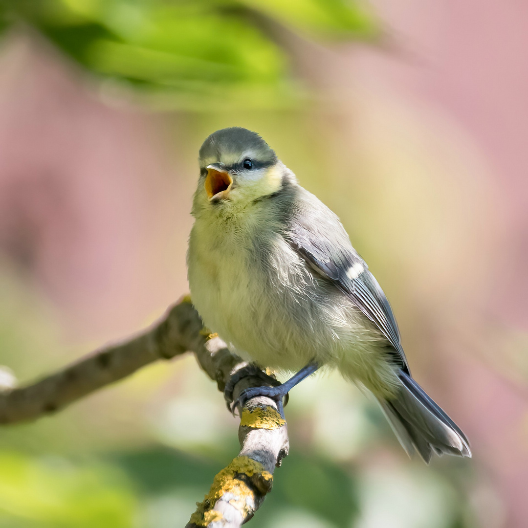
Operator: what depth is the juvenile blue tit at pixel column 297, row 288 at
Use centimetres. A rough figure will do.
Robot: Around 22 cm.
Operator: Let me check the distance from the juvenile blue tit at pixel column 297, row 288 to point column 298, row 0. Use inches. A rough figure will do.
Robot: Around 3 in.
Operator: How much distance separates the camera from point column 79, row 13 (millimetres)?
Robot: Around 203 mm.
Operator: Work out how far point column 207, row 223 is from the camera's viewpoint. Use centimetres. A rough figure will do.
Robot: Around 22 cm.
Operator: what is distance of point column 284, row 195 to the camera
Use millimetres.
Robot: Around 228 mm.
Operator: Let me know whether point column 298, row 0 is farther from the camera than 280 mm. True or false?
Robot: False.
